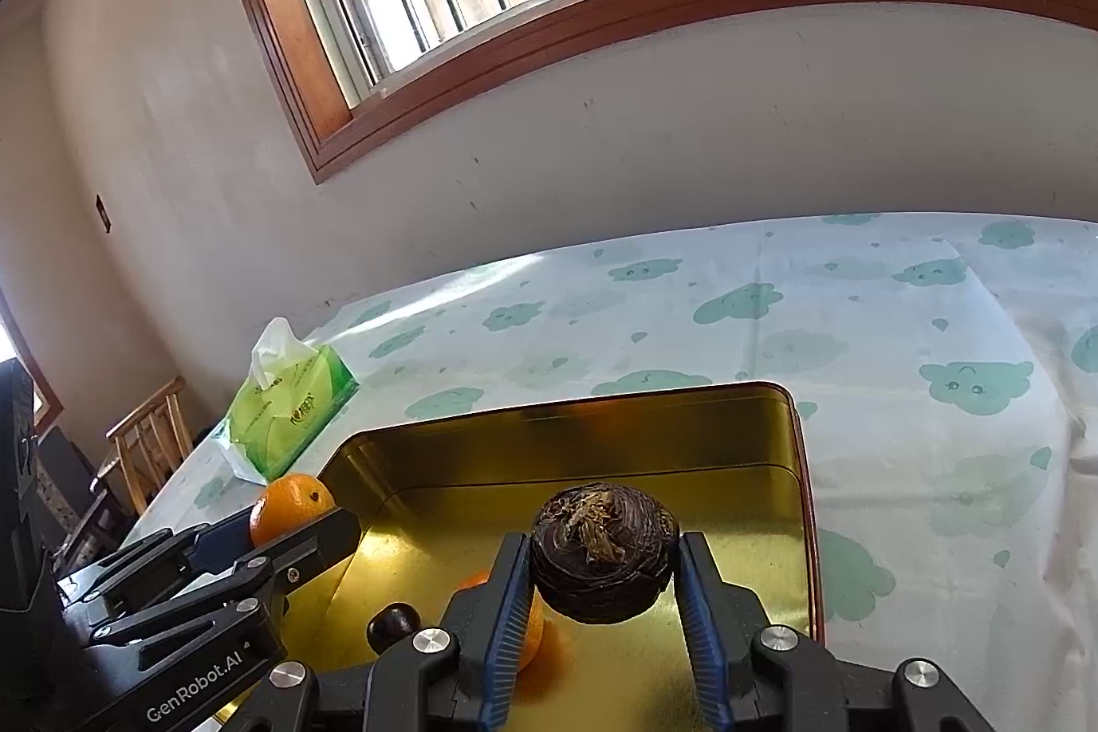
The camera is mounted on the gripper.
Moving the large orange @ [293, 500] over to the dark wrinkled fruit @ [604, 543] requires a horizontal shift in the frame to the right.
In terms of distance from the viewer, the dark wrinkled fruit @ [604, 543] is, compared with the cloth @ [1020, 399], closer.
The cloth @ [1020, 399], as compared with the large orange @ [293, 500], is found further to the right in the image.
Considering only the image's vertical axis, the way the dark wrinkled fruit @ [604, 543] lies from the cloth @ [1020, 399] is down.
